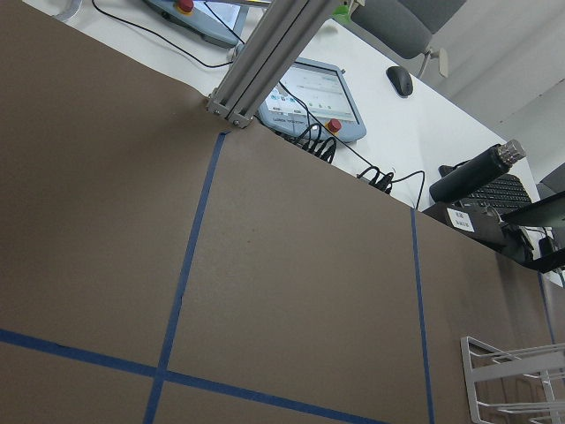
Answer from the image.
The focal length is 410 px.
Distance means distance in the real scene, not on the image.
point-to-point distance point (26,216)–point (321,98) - 0.684m
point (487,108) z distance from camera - 2.251m
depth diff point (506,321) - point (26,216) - 0.380m
